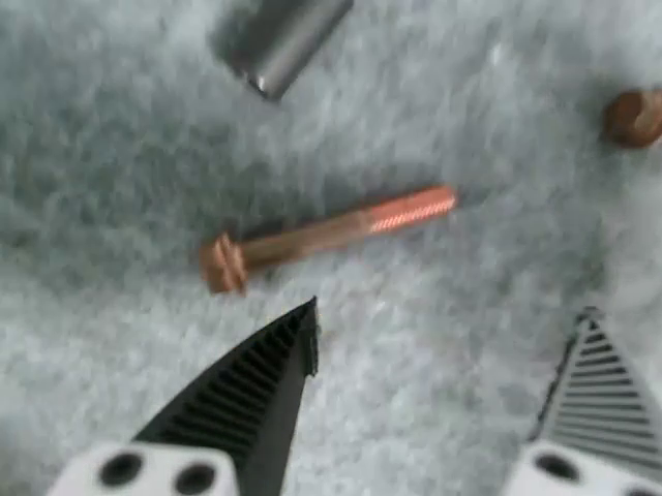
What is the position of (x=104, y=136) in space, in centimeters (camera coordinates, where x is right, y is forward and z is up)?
(-5.9, 12.3, 2.9)

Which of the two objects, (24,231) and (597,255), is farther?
(597,255)

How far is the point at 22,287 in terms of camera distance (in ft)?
0.408

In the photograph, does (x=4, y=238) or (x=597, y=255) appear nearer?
(x=4, y=238)

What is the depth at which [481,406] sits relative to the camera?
153mm

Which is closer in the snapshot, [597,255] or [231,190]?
[231,190]

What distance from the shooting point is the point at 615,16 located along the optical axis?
5.75 inches

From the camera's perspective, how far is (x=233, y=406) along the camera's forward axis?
0.301ft

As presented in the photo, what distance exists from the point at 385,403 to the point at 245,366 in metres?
0.061

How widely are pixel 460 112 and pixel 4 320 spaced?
0.461 ft

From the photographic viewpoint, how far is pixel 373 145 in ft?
0.448

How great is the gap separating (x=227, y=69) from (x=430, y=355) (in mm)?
104

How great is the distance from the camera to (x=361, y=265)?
0.459ft

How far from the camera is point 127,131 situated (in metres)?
0.124

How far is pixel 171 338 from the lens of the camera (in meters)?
0.133

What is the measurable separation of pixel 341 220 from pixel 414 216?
0.021 m

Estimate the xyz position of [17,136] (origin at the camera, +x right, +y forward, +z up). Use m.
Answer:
(-0.080, 0.120, 0.029)

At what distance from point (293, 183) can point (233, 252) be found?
2.7cm

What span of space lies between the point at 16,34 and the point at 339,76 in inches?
3.29

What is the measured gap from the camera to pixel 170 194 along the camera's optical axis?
12.8 centimetres

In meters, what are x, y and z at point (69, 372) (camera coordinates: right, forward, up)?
(-0.072, 0.130, -0.034)
